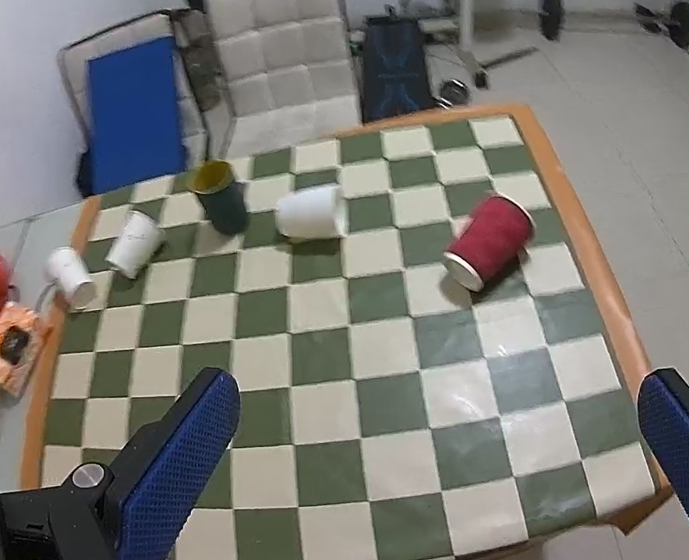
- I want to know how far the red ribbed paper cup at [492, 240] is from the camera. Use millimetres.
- around 581 mm
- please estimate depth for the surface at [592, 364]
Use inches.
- around 20.7 in
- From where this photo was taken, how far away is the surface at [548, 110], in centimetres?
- around 188.8 cm
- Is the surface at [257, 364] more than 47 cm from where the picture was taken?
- yes
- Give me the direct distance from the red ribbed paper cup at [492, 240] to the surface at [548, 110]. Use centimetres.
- around 164.2 cm
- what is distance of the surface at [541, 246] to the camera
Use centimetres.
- around 63.8 cm
